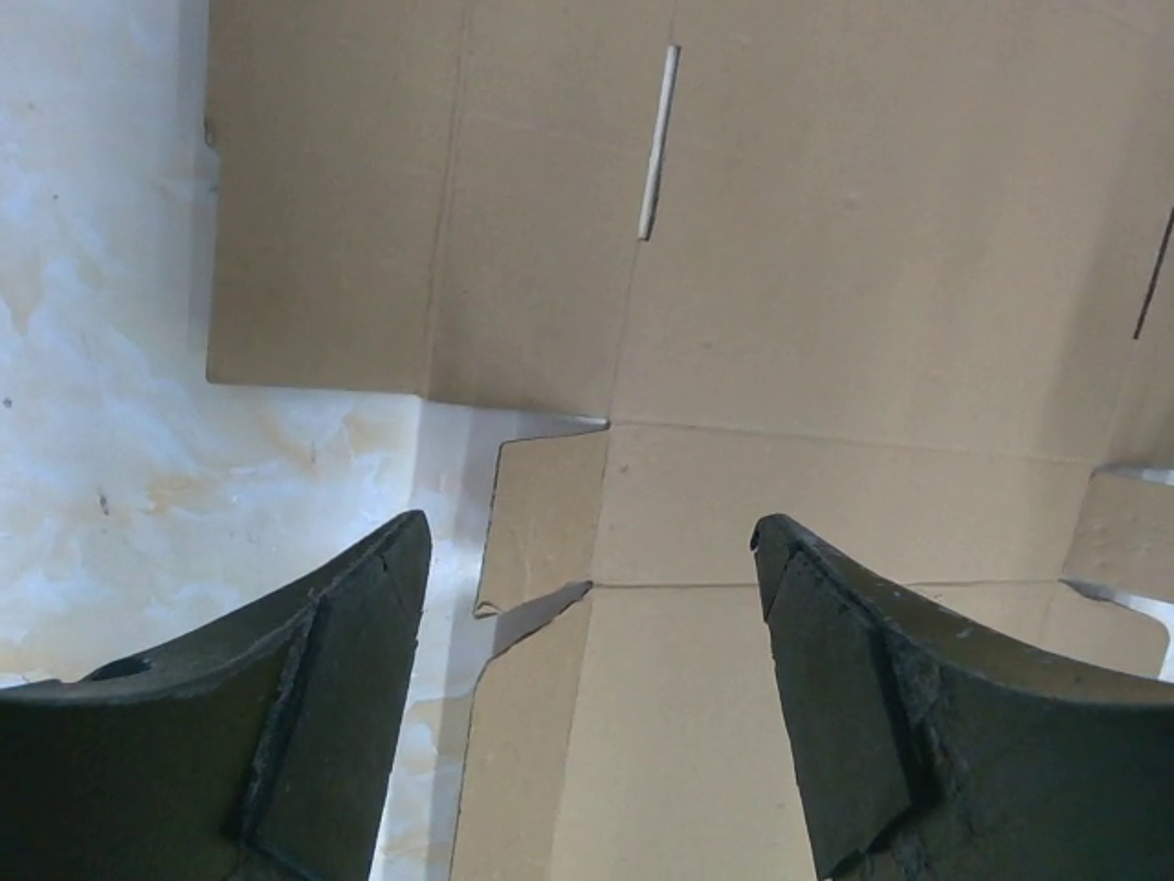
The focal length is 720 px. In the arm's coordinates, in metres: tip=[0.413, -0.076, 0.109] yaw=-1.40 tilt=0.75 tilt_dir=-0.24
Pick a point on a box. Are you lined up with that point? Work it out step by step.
Box: pixel (837, 248)
Going straight down, the gripper lands at: (508, 452)
Error right in the image ~ 0.125 m
Error up in the image ~ 0.066 m
Image right, in the arm's axes = (cos(yaw), sin(yaw)) = (cos(-1.40), sin(-1.40)) = (0.170, -0.985)
Image up, in the arm's axes = (-sin(yaw), cos(yaw)) = (0.985, 0.170)
Move = error right * image right + error up * image up = 0.125 * (0.170, -0.985) + 0.066 * (0.985, 0.170) = (0.086, -0.112) m
New position = tip + move = (0.413, -0.076) + (0.086, -0.112) = (0.499, -0.188) m
Length of the move = sqrt(0.086**2 + (-0.112)**2) = 0.141 m
Lined up (within 0.02 m)? 0.141 >= 0.02, so no
